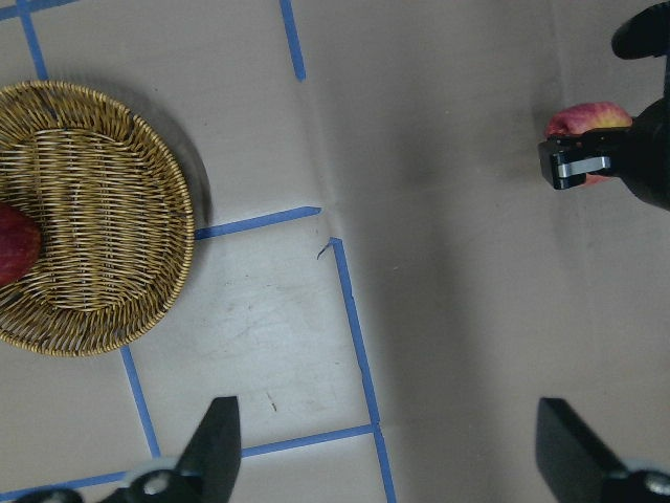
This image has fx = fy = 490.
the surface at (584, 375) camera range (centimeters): 51
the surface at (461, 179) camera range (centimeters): 47
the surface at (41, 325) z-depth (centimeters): 47
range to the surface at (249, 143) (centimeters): 46
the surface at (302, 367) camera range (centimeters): 50
